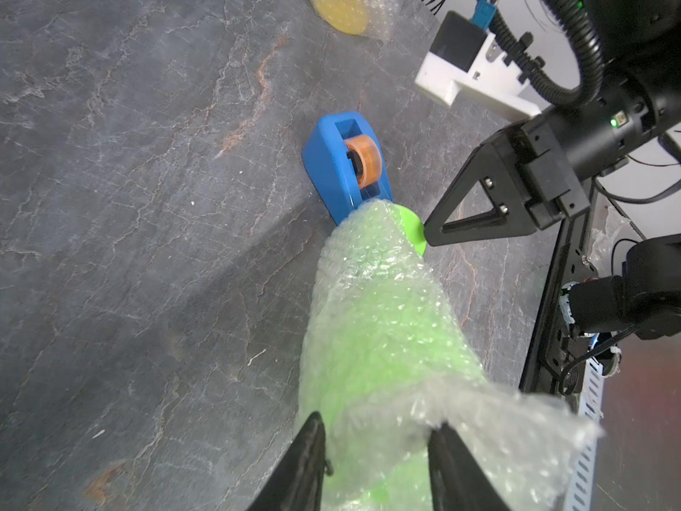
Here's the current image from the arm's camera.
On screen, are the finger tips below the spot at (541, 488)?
No.

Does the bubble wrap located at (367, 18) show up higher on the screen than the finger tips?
Yes.

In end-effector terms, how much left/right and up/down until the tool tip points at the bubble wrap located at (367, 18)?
Move 0.8 cm to the left and 17.3 cm up.

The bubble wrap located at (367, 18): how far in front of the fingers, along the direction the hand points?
Approximately 36.2 cm.

